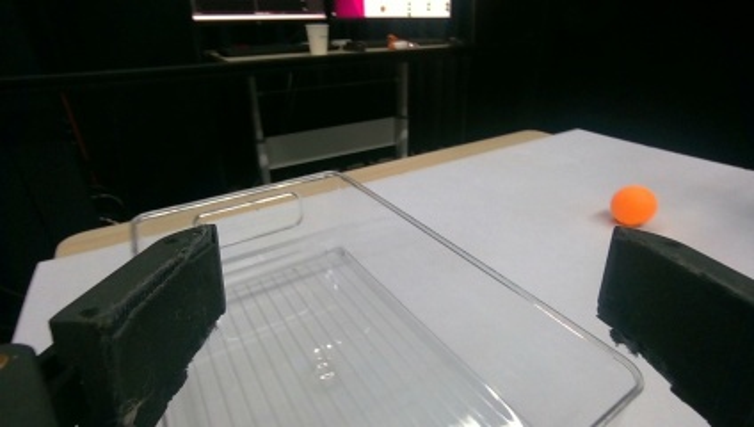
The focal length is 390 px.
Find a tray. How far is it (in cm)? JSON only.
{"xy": [376, 333], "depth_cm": 27.0}
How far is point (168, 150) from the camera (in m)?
1.35
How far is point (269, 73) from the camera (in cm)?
108.5
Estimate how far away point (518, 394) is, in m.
0.23
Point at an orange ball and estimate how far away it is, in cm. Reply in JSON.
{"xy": [635, 200], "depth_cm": 37.9}
